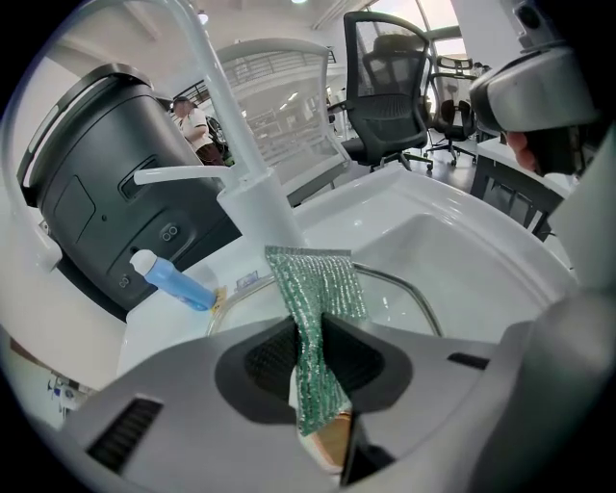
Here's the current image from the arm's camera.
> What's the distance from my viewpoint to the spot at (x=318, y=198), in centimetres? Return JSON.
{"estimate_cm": 21.9}
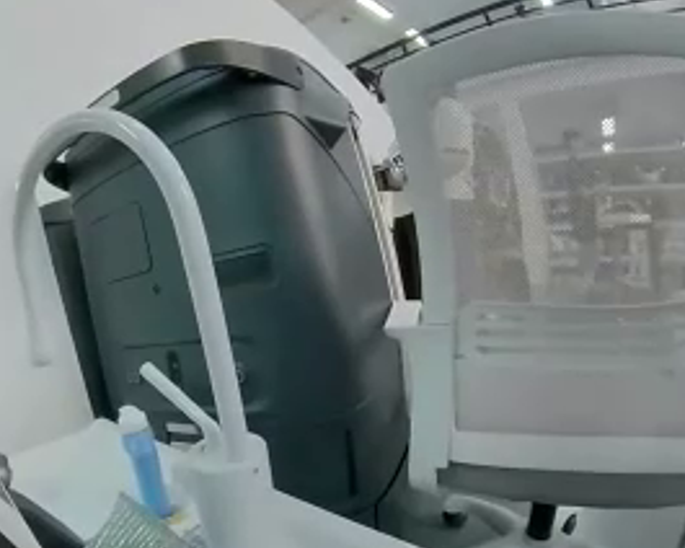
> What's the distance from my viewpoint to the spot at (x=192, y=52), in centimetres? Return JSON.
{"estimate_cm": 51.2}
